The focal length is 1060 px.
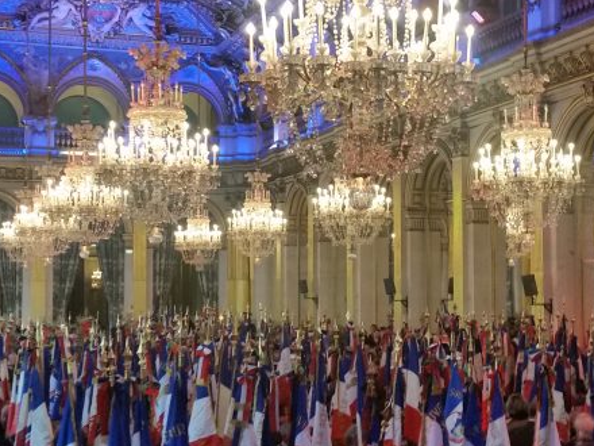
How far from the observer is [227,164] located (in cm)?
3312

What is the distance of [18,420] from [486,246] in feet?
39.7

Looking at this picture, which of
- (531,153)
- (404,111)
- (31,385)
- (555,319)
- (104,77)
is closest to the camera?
(31,385)

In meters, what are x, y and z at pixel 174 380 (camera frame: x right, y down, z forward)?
(-0.69, 0.89, 6.03)

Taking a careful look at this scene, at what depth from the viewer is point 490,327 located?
16065mm

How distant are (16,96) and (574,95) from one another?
20227 millimetres

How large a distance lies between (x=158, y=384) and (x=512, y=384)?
14.0ft

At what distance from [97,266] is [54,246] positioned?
12.7 meters

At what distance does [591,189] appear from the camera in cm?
1840

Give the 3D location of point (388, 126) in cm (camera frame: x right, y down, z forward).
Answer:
(83, -88, 959)

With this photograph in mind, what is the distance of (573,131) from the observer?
17269mm

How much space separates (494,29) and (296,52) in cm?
1113

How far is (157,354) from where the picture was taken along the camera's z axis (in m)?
14.3

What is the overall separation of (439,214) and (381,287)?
3.10 metres

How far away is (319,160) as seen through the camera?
32.7 feet

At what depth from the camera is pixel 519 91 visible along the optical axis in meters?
12.4

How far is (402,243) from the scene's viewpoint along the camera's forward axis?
22.7m

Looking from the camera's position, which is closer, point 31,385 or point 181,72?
point 31,385

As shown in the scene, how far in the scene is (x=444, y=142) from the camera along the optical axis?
807 inches

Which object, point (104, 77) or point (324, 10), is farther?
point (104, 77)

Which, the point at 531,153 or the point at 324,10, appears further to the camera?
the point at 531,153

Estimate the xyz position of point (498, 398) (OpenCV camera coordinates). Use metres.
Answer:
(1.29, 1.12, 6.70)

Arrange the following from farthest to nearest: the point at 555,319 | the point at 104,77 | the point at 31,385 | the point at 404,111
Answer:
the point at 104,77 → the point at 555,319 → the point at 404,111 → the point at 31,385
